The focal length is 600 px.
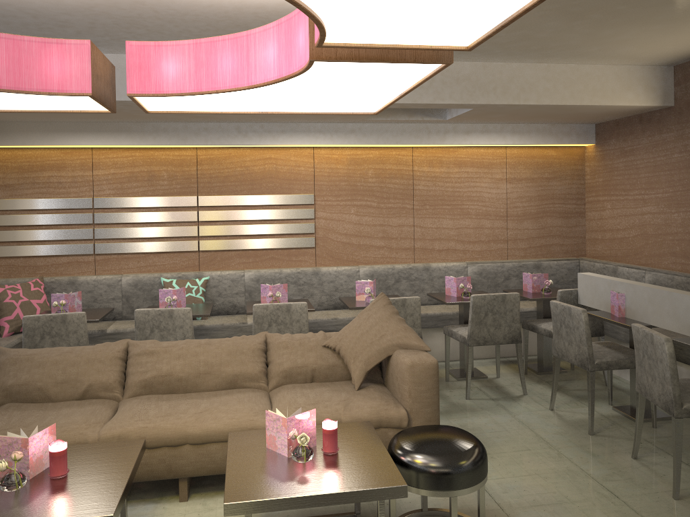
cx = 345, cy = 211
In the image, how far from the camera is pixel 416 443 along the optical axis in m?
2.47

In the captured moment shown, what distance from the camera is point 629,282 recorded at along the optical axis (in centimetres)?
392

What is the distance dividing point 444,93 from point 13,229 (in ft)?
12.6

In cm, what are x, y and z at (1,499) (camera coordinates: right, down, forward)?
(-122, 102, 212)

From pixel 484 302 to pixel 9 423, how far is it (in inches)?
119

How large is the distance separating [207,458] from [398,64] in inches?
81.9

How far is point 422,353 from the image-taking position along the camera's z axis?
320 centimetres

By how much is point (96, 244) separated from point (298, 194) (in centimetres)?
185

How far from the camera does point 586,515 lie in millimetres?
2709

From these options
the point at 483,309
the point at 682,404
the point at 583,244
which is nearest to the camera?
the point at 682,404

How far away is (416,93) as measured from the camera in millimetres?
4452

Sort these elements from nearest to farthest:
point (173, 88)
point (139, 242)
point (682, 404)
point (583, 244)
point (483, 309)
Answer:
point (173, 88) → point (682, 404) → point (483, 309) → point (139, 242) → point (583, 244)

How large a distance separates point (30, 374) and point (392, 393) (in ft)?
6.40

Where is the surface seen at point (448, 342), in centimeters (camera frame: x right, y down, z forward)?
(82, 104, 474)

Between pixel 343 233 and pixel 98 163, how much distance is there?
7.54 feet

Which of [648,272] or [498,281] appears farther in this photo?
[498,281]

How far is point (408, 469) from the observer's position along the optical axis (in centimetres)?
238

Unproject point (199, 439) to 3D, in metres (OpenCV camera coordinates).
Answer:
(-0.70, 1.10, 2.86)

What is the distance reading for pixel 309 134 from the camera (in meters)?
5.42

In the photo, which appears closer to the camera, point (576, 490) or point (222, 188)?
point (576, 490)

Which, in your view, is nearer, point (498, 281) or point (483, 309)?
point (483, 309)

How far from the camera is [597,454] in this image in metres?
3.35

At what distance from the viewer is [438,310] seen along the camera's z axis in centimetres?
535
